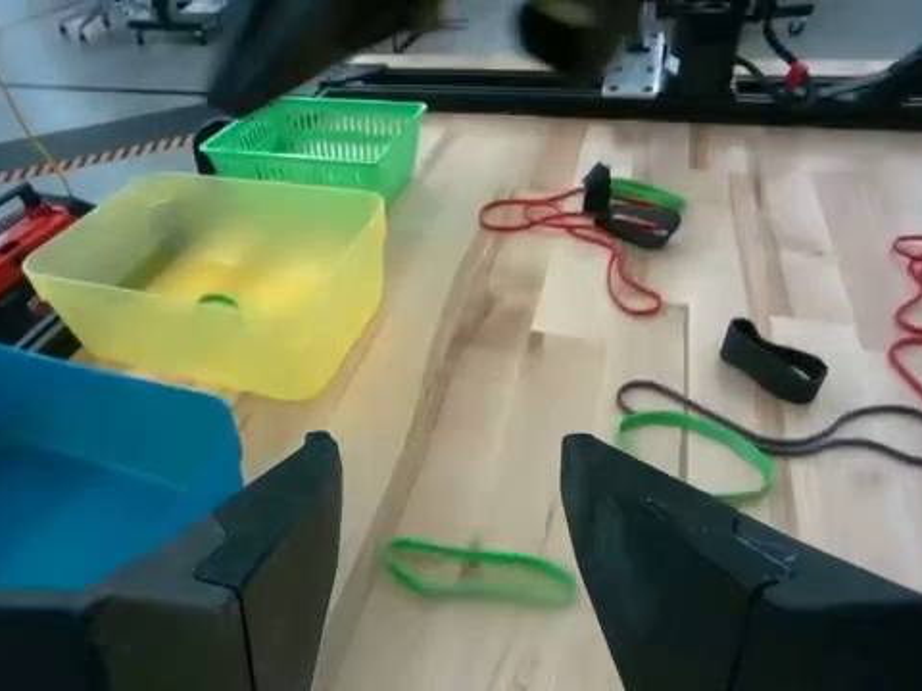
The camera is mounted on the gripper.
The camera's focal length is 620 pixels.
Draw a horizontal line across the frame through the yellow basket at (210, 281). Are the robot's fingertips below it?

yes

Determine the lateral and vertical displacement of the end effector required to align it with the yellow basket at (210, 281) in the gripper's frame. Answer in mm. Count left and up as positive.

[+142, -47]

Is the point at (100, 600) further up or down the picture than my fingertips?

down

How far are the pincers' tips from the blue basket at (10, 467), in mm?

300

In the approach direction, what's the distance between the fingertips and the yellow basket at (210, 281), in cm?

32.8

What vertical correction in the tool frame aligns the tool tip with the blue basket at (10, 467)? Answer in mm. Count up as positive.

-110

